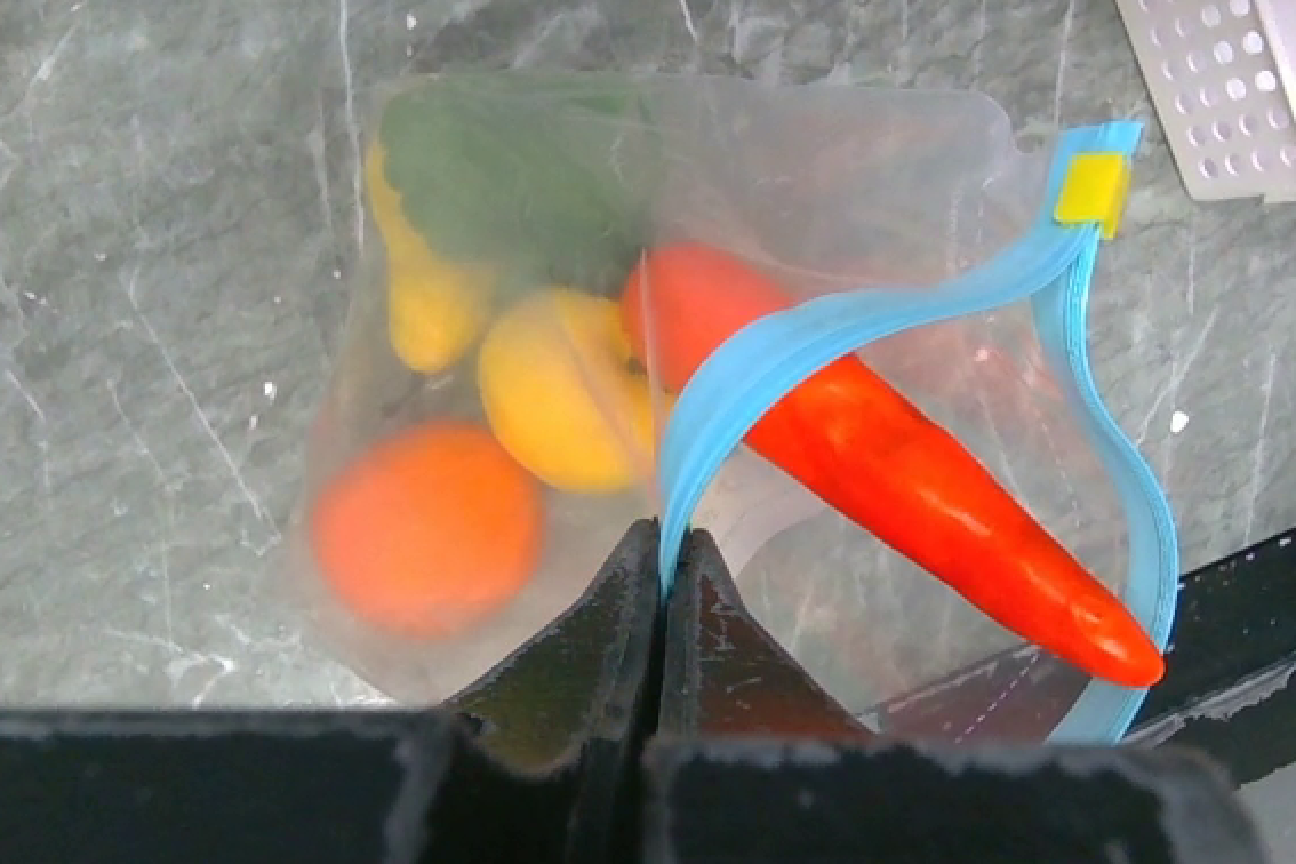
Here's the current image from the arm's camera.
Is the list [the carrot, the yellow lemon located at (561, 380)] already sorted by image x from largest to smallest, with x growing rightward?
Yes.

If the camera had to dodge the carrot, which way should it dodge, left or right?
Left.

